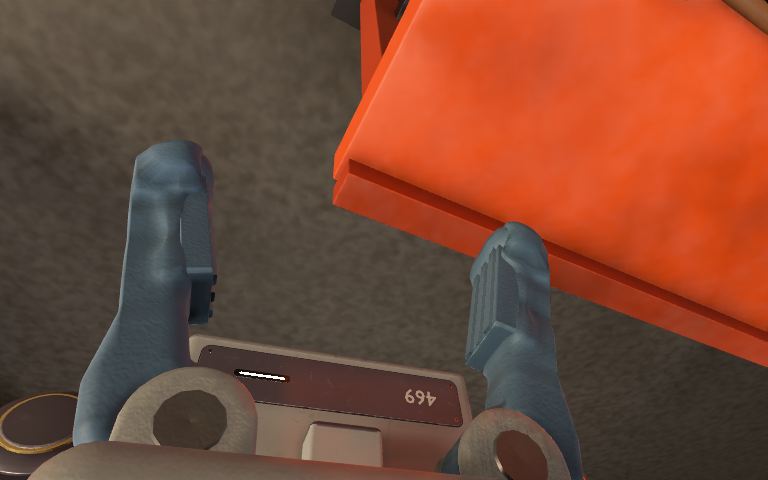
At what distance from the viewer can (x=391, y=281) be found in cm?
175.9

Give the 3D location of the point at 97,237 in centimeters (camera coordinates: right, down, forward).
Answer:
(-99.0, -0.9, 155.7)

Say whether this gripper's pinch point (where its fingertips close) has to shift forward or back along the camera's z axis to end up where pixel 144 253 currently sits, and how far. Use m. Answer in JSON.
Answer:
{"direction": "back", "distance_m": 0.041}

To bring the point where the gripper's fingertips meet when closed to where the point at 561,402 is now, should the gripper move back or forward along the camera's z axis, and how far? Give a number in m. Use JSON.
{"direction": "back", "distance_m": 0.037}

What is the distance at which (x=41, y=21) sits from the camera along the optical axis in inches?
44.09

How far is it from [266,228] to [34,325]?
1112mm

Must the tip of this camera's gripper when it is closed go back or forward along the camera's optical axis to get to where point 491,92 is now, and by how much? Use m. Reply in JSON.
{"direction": "forward", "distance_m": 0.287}

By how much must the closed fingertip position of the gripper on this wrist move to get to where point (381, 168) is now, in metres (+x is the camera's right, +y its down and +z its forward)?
(0.005, -0.066, 0.332)

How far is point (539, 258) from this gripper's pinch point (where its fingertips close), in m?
0.05

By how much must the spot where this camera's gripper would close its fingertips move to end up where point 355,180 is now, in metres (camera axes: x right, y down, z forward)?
(-0.019, -0.050, 0.305)

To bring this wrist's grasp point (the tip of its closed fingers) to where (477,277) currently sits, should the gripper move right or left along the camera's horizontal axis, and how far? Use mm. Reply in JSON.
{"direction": "right", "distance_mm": 34}

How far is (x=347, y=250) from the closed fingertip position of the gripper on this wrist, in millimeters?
1530

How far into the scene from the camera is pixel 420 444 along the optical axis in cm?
42.5

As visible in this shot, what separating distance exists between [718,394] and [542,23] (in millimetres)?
2826

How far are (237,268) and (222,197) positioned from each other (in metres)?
0.32

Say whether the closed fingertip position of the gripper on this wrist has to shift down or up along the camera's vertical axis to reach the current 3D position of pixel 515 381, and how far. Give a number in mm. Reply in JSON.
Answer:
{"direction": "down", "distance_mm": 34}

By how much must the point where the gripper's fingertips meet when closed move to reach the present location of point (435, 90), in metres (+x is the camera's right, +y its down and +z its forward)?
(0.054, -0.128, 0.283)

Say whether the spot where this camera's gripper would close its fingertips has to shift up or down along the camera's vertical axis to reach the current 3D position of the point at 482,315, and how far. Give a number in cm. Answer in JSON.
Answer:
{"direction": "down", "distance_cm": 2.4}

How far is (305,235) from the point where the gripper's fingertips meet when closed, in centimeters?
149.5

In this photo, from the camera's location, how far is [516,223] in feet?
0.40
